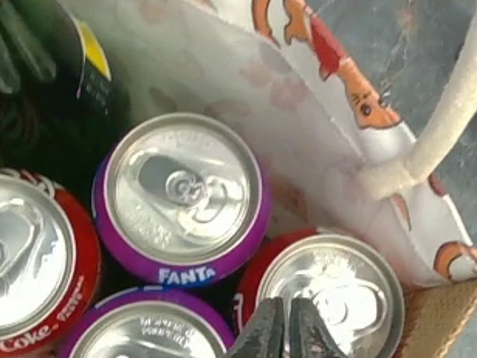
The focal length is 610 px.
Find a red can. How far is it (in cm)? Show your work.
Location: (332, 268)
Opposite edges: (246, 269), (403, 318)
Size in pixels = sqrt((403 - 246)^2 + (318 - 269)^2) = 164 px
True size: about 5.8 cm
Distance from the camera = focal length * true size / size in pixels = 610 * 5.8 / 164 = 21.6 cm
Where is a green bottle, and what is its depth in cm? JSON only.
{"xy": [39, 93], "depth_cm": 19.5}
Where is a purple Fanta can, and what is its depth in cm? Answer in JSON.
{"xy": [146, 341], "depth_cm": 19.9}
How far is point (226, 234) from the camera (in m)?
0.211
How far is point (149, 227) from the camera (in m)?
0.206
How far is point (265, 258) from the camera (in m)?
0.215
